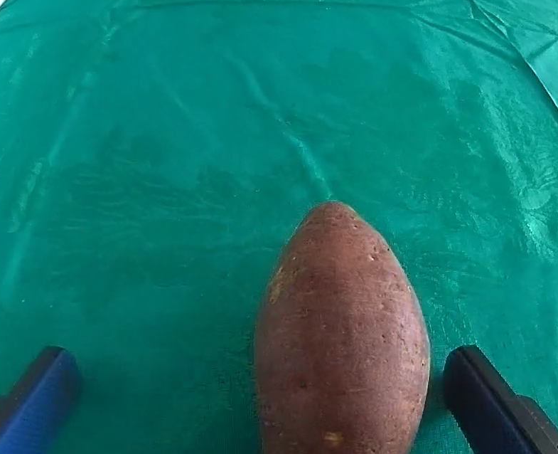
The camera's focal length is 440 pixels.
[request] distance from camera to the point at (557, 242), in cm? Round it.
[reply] 14 centimetres
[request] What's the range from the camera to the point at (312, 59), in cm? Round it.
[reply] 20 centimetres
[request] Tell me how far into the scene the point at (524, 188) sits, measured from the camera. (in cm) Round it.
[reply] 15 centimetres
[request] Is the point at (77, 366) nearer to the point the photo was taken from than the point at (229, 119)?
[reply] Yes
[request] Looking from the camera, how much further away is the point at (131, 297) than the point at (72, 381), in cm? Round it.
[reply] 2 centimetres
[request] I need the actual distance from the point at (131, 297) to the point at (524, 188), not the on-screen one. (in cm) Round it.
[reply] 15 centimetres
